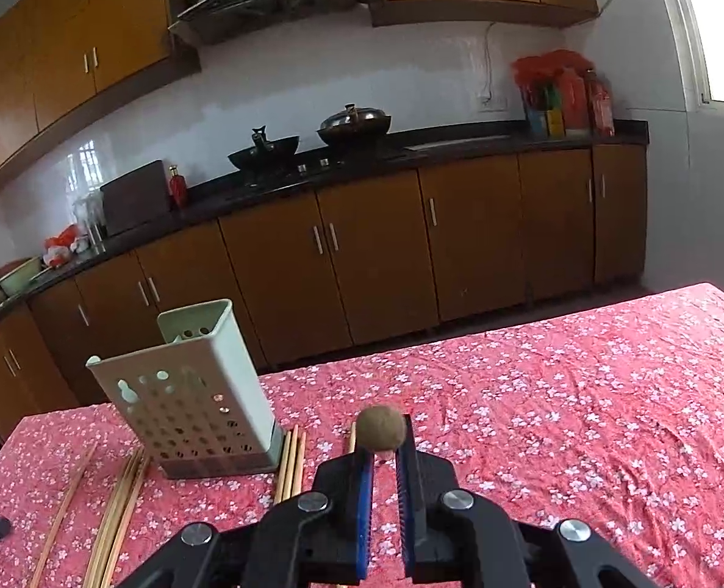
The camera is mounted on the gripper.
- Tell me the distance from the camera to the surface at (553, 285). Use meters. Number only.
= 1.57
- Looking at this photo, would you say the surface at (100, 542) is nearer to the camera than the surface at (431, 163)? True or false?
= True.
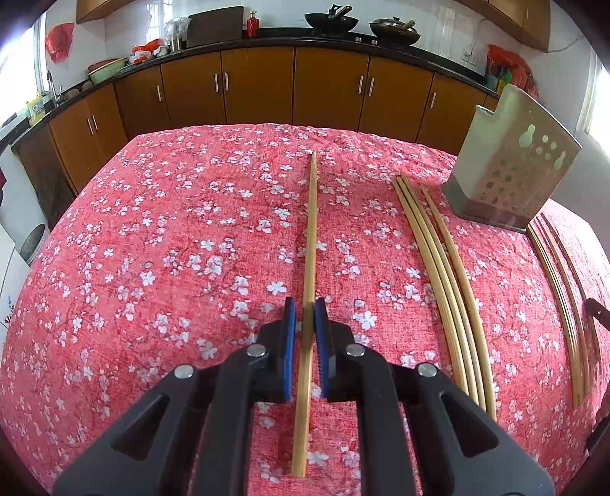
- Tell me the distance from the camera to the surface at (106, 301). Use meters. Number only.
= 0.12
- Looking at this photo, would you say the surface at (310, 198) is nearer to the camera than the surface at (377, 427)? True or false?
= False.
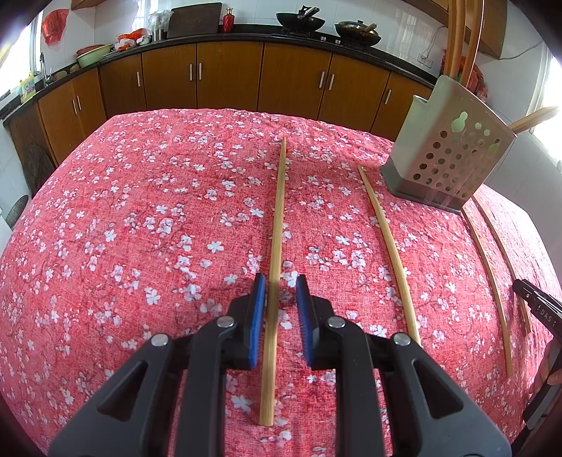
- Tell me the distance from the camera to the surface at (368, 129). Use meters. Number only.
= 1.25
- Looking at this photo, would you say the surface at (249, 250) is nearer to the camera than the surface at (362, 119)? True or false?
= True.
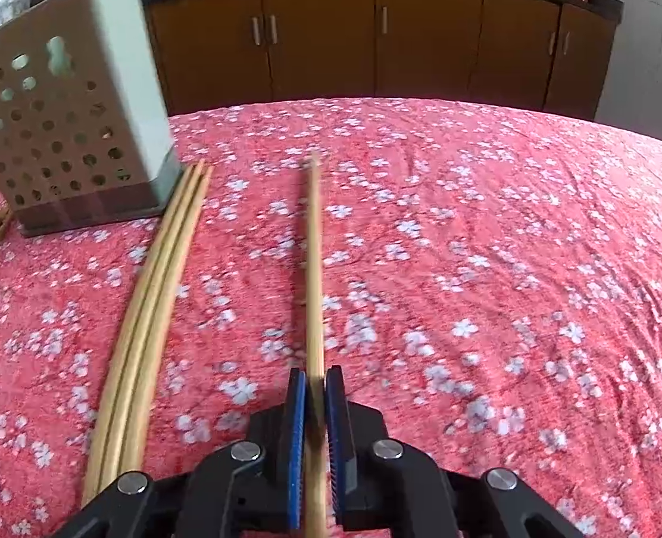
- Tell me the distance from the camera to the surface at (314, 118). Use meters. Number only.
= 0.28
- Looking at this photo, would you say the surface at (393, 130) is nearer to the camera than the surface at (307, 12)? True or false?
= True.
